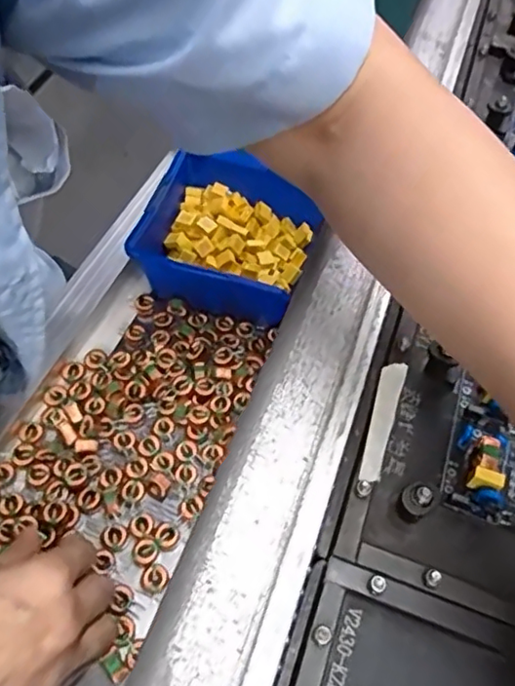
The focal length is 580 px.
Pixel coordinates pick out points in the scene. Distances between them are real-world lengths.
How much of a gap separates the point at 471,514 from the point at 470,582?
0.034m

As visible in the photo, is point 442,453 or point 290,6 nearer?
point 290,6

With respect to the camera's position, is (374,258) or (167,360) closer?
(374,258)

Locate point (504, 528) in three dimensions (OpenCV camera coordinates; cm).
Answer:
(10.8, 8.1, 25.4)

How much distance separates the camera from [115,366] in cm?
39.3

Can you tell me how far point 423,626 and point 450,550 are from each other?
32 mm

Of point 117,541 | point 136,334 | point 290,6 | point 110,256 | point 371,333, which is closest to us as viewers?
point 290,6

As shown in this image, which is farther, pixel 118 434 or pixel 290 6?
pixel 118 434

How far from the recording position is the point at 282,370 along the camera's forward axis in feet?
0.917

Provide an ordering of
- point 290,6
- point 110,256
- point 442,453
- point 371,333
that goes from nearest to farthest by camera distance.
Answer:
point 290,6
point 442,453
point 371,333
point 110,256

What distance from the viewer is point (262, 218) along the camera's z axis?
0.453 metres

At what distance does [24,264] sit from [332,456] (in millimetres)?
157

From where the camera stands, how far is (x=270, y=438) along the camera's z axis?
25.9 cm

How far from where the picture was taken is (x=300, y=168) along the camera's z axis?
0.250m

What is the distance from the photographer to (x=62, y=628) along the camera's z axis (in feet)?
0.830

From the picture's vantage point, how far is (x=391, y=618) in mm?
234

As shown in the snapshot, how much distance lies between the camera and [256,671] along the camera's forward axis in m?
0.215

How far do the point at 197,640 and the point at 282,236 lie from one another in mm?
313

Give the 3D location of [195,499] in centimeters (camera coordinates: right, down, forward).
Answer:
(-3.8, 9.5, 35.2)

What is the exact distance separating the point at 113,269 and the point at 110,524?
0.679 feet

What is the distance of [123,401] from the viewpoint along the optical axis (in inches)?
15.02

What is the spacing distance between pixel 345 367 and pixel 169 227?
8.60 inches

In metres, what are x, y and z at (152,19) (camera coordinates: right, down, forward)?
(-0.035, -0.108, 0.192)
